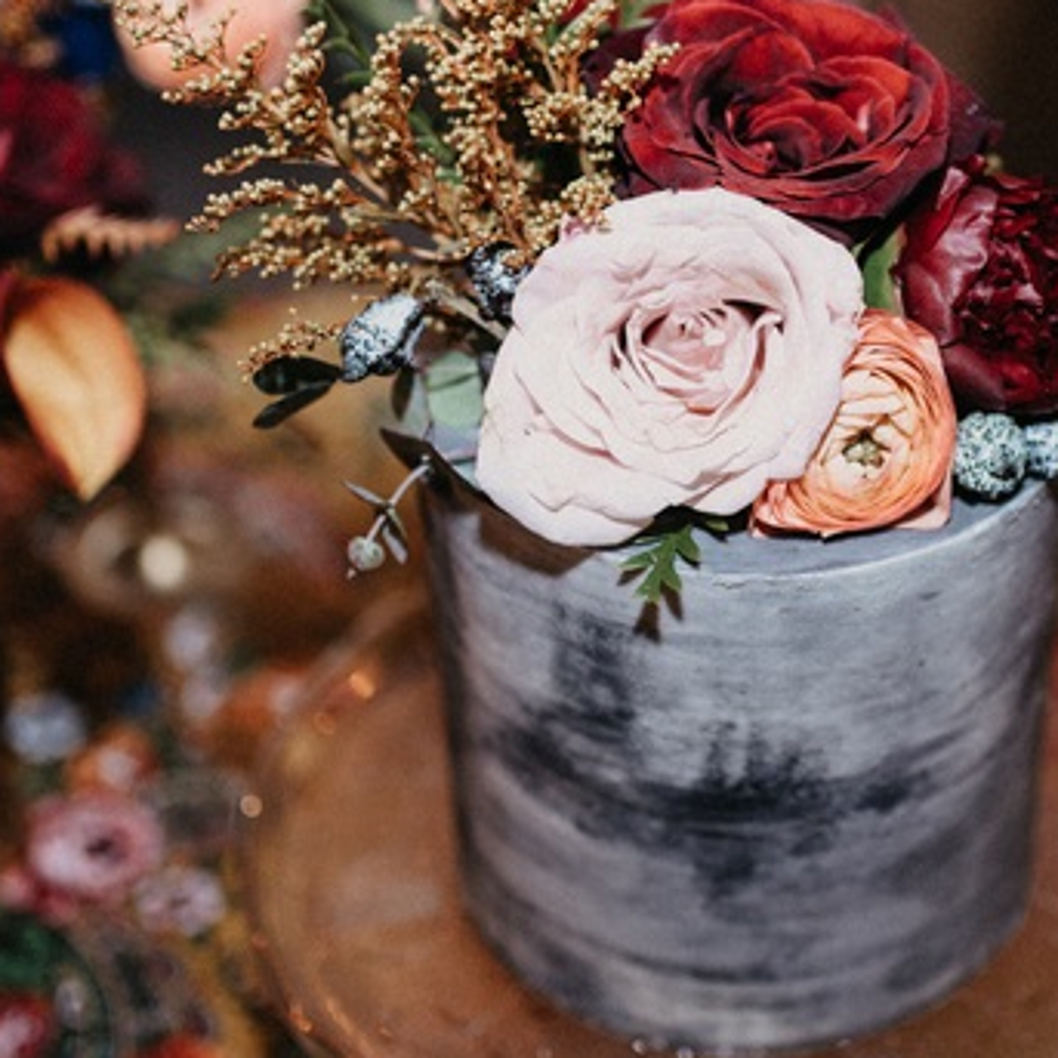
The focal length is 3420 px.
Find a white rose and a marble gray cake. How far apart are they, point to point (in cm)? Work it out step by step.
White rose: pixel (667, 365), depth ≈ 78.9 cm
Marble gray cake: pixel (751, 769), depth ≈ 84.2 cm
Gap in the image plane ≈ 10.0 cm
Depth gap = 84.2 - 78.9 = 5.3 cm
Straight-line distance = √(gap in the image plane² + depth gap²) = √(10.0² + 5.3²) = 11.3 cm
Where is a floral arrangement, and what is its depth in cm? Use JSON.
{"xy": [689, 248], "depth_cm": 78.8}
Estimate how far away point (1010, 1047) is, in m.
0.90
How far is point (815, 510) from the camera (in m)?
0.80
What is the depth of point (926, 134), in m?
0.81
